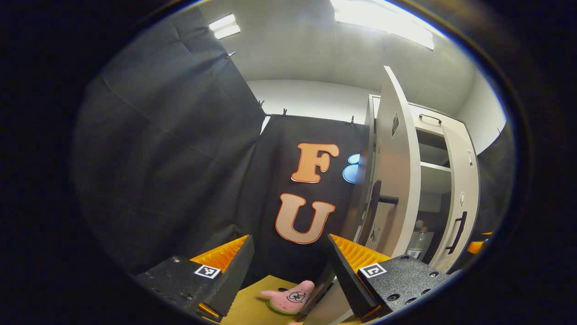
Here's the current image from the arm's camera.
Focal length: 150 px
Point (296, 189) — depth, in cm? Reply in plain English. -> It's roughly 91.7 cm from the lens.
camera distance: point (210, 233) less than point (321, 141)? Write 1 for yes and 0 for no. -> 1
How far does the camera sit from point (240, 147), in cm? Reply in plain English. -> 89.5 cm from the camera.
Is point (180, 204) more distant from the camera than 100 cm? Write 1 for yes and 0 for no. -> 0
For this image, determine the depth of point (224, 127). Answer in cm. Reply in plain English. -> About 73.3 cm.
